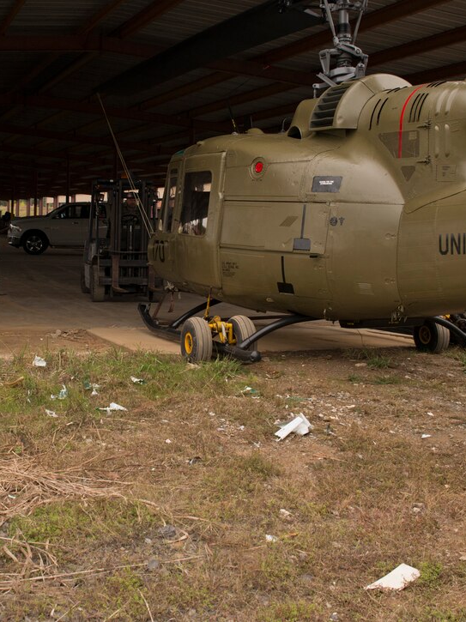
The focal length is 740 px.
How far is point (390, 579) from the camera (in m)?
3.201
